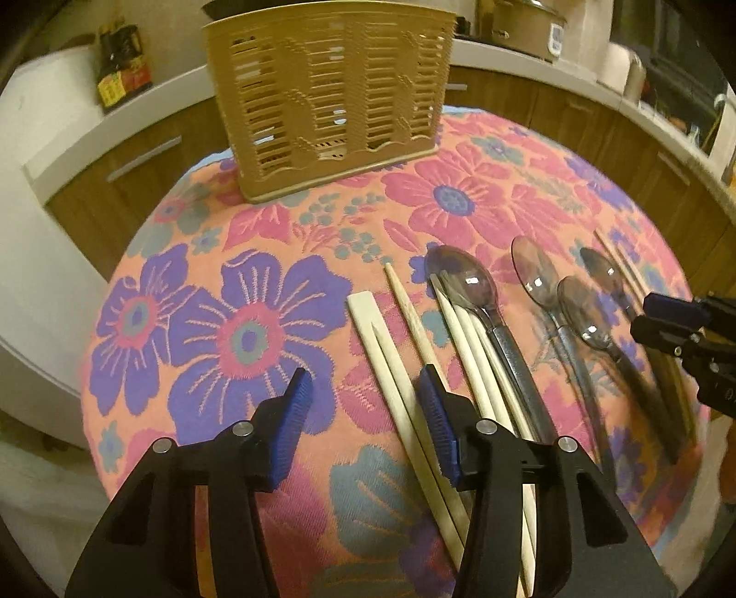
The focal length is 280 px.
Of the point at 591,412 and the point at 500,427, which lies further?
the point at 591,412

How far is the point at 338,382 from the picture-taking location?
12.8 cm

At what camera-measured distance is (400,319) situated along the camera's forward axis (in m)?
0.145

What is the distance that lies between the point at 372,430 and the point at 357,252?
10.3 cm

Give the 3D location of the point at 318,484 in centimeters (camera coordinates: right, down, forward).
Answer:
(-2.1, 7.7, 10.2)

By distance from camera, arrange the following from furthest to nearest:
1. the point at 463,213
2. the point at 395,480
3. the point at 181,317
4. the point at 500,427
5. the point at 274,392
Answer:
the point at 463,213 > the point at 181,317 > the point at 274,392 > the point at 395,480 > the point at 500,427

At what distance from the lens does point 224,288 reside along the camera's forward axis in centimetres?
15.6

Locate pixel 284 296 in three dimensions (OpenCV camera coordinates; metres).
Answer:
(-0.047, -0.005, 0.152)

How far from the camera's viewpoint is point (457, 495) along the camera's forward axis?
0.320 ft

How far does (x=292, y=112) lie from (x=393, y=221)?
10.4 cm

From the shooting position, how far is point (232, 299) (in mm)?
152

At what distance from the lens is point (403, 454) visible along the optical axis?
4.33 inches

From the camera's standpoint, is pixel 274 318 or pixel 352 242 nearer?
pixel 274 318

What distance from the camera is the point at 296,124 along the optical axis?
161mm

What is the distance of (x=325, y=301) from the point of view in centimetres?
15.0

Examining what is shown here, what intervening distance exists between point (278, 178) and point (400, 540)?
0.772 feet

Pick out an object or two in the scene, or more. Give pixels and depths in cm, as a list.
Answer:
- round flowered table [258, 258]: 16.8 cm
- tan slotted basket [331, 92]: 15.1 cm

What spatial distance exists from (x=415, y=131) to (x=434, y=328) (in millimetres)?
177
